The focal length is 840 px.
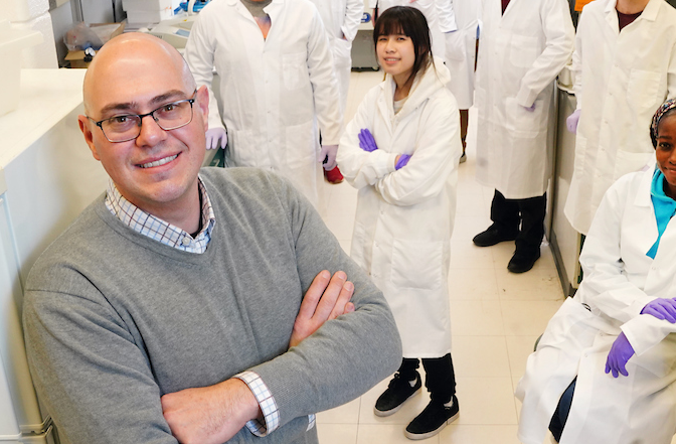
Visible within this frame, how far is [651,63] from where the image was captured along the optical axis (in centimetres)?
293

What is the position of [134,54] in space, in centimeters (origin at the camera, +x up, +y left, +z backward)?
(25, 30, -129)

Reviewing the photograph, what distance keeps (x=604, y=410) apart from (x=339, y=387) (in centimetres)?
99

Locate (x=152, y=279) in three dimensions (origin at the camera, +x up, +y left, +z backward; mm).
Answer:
(-85, 274, -1287)

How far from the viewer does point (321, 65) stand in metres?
3.38

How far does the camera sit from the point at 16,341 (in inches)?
55.0

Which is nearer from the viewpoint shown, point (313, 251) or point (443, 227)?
point (313, 251)

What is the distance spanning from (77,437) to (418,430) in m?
1.74

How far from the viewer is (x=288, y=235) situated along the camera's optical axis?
144 cm

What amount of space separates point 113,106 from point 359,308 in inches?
20.5

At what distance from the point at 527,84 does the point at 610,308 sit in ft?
5.38

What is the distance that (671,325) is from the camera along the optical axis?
6.23ft

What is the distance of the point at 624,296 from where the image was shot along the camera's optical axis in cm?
207

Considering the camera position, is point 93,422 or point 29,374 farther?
point 29,374

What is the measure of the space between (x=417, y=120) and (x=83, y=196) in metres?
1.18

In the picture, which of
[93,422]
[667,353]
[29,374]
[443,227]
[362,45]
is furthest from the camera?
[362,45]

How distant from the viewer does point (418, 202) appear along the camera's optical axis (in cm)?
258

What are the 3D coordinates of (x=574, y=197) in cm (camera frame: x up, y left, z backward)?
(10, -96, -332)

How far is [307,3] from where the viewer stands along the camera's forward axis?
3.37m

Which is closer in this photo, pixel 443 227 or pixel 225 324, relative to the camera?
pixel 225 324

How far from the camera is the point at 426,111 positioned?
2571 mm

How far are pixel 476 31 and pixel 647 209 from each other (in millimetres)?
2917

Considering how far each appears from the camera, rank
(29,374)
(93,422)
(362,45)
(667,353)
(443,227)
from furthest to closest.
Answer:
(362,45)
(443,227)
(667,353)
(29,374)
(93,422)
